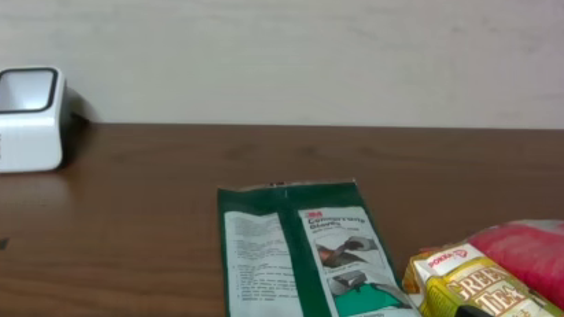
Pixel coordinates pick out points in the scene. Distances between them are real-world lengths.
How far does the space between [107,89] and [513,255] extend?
1.617 ft

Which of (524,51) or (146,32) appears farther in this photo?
(524,51)

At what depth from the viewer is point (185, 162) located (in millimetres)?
515

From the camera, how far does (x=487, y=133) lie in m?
0.650

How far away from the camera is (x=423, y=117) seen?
25.58 inches

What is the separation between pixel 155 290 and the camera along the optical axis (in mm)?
329

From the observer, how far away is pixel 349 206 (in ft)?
1.399

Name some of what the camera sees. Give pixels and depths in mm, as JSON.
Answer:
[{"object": "scanner", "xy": [25, 118], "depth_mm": 445}, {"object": "packet", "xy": [331, 314], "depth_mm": 304}]

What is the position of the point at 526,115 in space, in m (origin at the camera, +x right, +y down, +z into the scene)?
(0.330, -0.056, 0.666)

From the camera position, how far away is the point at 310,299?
0.316 meters

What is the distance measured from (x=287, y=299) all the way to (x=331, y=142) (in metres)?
0.309

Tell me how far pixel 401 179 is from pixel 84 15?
16.81 inches

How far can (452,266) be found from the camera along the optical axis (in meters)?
0.330

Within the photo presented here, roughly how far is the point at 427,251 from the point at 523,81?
1.306 ft

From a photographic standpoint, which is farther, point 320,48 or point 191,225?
point 320,48

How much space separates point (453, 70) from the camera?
62.5 cm

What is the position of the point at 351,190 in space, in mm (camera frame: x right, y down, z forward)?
(67, 32, 456)

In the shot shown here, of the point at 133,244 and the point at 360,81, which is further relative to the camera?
the point at 360,81
